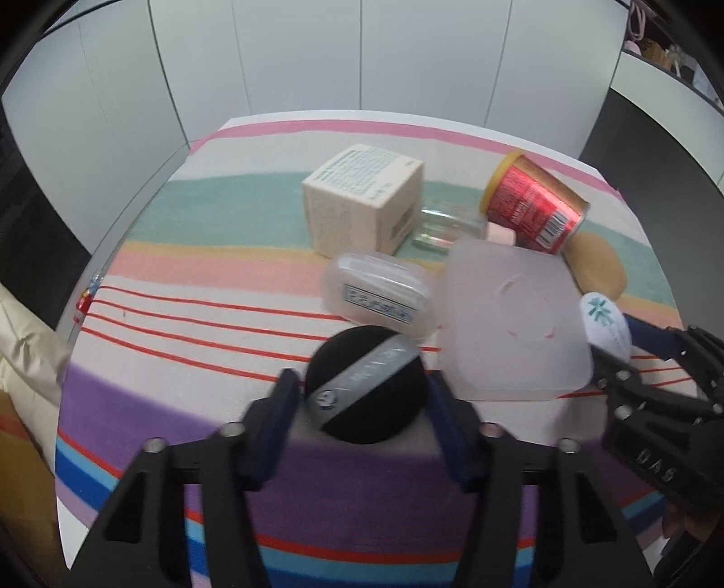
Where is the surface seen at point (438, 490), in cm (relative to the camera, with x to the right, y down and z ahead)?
(3.5, 8.3, 10.1)

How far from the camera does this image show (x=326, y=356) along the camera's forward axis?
12.1 centimetres

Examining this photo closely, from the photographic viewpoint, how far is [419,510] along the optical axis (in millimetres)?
96

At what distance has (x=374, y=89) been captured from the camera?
77.9 centimetres

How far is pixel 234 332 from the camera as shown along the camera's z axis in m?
0.14

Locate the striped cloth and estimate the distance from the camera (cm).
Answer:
(204, 294), 14.9 cm

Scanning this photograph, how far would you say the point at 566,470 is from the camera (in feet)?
0.17

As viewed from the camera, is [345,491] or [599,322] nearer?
[345,491]

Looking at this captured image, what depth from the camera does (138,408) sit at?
112 millimetres

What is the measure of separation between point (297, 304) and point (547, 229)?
0.488 feet

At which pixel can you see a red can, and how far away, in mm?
(534, 208), 130 mm

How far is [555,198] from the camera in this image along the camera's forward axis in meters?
0.12

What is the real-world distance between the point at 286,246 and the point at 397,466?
13.8cm

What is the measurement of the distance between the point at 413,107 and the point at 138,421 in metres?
1.11

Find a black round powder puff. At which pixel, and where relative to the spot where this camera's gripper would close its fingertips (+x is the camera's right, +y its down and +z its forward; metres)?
(367, 385), offset (0.003, -0.002, -0.019)

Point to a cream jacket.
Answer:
[23, 344]

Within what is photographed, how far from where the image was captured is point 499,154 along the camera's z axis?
24.0cm

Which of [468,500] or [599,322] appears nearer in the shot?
[468,500]

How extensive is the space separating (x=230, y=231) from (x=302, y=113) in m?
0.21

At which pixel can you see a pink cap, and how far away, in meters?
(501,234), 0.145 meters

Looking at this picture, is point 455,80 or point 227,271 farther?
point 455,80

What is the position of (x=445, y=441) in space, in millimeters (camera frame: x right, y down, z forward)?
(29, 46, 84)

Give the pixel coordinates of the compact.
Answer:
(604, 321)
